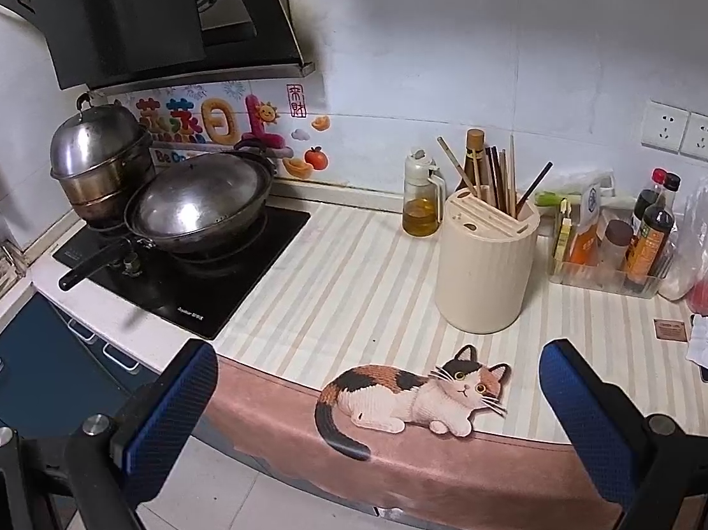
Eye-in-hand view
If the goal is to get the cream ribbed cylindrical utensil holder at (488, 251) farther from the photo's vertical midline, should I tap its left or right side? Left.
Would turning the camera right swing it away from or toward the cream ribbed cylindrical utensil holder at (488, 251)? Toward.
